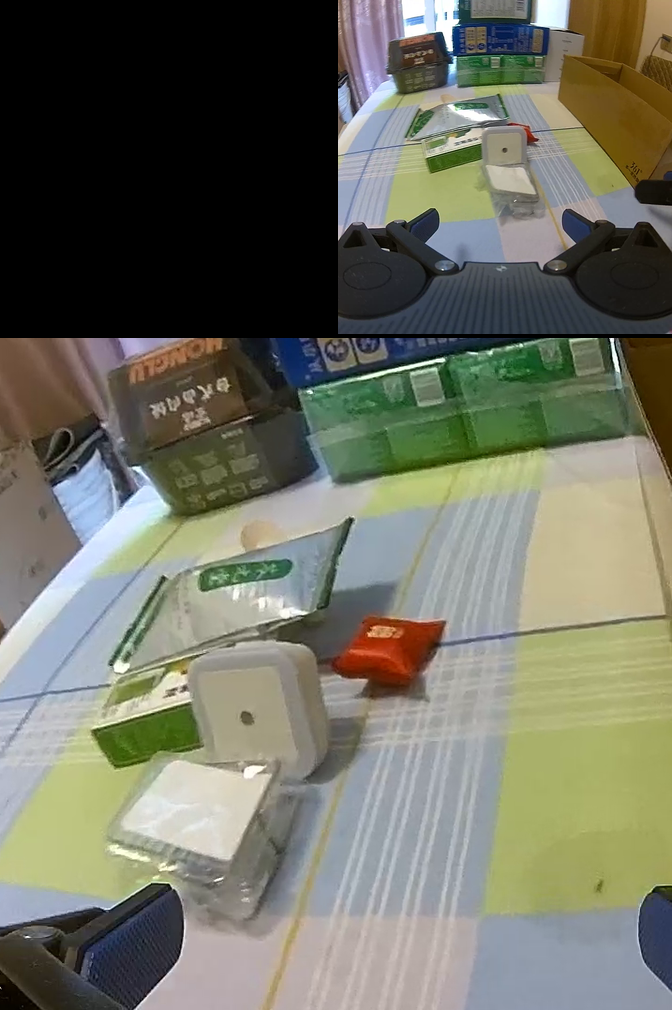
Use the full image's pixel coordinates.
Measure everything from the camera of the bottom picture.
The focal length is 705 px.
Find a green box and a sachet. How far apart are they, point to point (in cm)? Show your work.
Green box: pixel (147, 712), depth: about 37.4 cm
Sachet: pixel (387, 646), depth: about 36.8 cm
Gap in the image plane: about 13.9 cm
Depth gap = 37.4 - 36.8 = 0.6 cm
Straight-line distance = sqrt(gap in the image plane^2 + depth gap^2) = sqrt(13.9^2 + 0.6^2) = 13.9 cm
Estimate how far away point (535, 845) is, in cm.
27.2
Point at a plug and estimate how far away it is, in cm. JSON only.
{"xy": [259, 722], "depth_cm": 33.1}
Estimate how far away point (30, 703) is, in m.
0.49
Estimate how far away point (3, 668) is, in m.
0.56
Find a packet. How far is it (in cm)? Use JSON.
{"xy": [202, 824], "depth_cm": 28.0}
